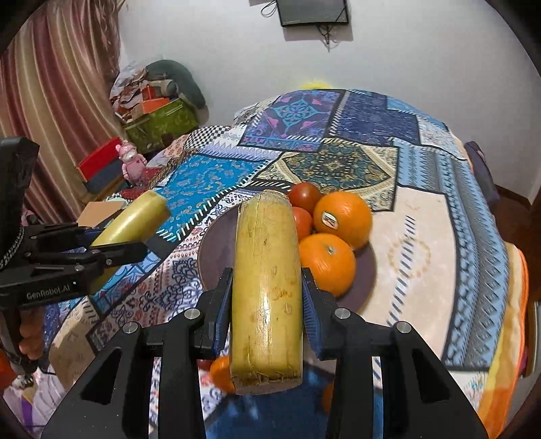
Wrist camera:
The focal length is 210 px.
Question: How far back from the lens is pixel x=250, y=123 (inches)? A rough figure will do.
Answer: 19 inches

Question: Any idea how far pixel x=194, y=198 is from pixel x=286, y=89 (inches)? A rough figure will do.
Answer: 47 inches

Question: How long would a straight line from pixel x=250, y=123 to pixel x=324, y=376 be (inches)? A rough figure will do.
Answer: 21 inches

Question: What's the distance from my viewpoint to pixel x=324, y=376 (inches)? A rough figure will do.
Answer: 5 inches

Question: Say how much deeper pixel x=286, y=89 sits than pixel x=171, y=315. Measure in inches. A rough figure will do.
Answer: 38 inches

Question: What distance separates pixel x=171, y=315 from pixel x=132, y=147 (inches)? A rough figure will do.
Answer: 36 inches

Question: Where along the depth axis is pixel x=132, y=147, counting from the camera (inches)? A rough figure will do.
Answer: 31 inches

